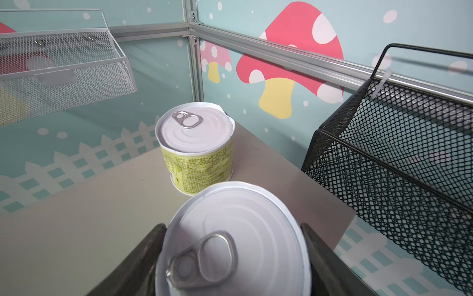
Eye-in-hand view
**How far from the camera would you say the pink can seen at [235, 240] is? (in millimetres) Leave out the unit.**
87

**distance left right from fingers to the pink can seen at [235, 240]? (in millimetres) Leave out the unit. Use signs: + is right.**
3

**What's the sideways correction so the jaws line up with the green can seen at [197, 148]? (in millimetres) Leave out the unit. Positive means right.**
-28

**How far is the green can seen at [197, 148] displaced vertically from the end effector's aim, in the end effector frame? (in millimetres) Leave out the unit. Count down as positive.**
-19

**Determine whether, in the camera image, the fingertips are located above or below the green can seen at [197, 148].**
Below

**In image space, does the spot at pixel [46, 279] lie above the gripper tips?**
No

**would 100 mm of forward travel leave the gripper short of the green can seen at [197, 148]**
No

